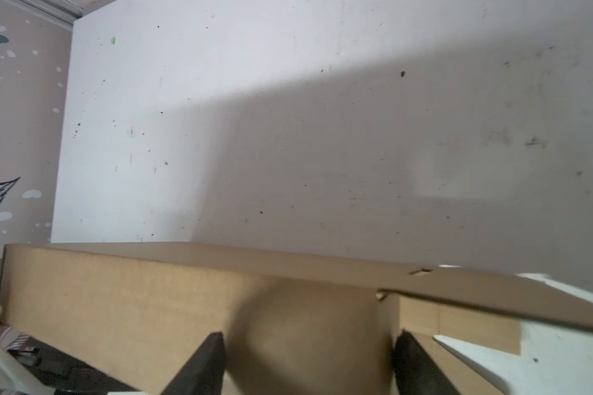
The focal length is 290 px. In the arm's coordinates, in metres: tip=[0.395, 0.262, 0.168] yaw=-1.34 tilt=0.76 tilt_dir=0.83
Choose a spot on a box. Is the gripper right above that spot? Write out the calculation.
Box: at (124, 305)
Going straight down, the gripper lands at: (307, 346)
Gap right in the image ≈ -0.088 m
Gap up in the image ≈ 0.005 m
Image right, in the arm's axes = (cos(yaw), sin(yaw)) = (cos(-1.34), sin(-1.34)) = (0.229, -0.973)
Image up, in the arm's axes = (-sin(yaw), cos(yaw)) = (0.973, 0.229)
Move = gap right × image right + gap up × image up = -0.088 × (0.229, -0.973) + 0.005 × (0.973, 0.229) = (-0.015, 0.087) m
New position = tip + move = (0.395, 0.262) + (-0.015, 0.087) = (0.380, 0.349) m
Length of the move = √((-0.015)² + 0.087²) = 0.088 m
Lined up (within 0.02 m)? 0.088 ≥ 0.02, so no
